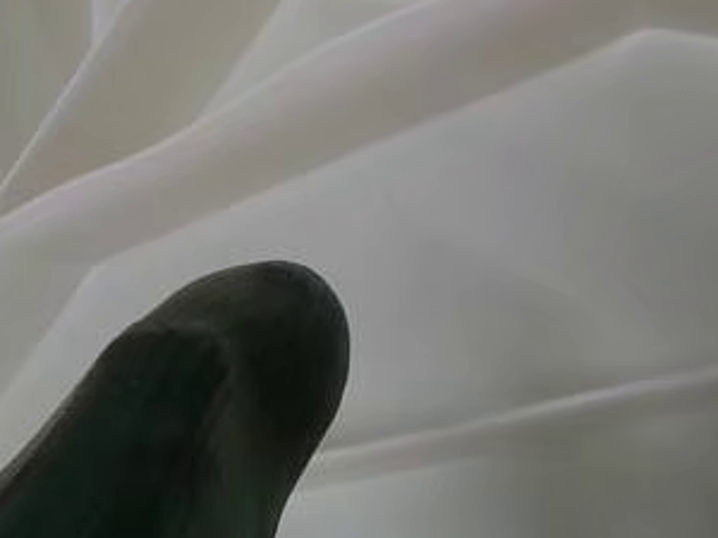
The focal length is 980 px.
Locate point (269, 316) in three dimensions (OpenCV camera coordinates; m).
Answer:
(-0.008, 0.004, 0.087)

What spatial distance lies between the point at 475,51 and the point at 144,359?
4.03 inches

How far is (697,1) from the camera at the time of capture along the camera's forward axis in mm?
135

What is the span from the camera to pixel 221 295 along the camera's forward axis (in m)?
0.088

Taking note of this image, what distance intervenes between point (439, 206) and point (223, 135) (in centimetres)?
4.6

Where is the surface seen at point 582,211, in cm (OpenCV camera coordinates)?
(3.4, -0.9, 14.5)

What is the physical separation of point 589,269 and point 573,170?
0.053 feet

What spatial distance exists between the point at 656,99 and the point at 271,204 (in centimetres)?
8.0

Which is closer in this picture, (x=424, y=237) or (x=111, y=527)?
(x=111, y=527)

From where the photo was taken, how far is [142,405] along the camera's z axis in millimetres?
71

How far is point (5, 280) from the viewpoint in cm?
22.7

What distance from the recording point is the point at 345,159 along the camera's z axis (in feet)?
0.585

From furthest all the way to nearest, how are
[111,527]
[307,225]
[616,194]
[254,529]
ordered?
[307,225]
[616,194]
[254,529]
[111,527]

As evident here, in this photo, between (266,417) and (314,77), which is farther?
(314,77)

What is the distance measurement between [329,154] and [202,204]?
0.107 ft

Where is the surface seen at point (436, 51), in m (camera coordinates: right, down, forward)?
(0.013, -0.038, 0.166)

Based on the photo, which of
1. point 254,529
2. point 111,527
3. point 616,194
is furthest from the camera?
point 616,194

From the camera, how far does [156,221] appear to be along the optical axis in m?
0.207

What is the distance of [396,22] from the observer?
0.172 meters

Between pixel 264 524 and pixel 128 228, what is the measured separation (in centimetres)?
13.4

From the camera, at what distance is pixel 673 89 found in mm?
137

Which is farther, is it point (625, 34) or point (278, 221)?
point (278, 221)

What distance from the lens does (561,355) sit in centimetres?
14.3
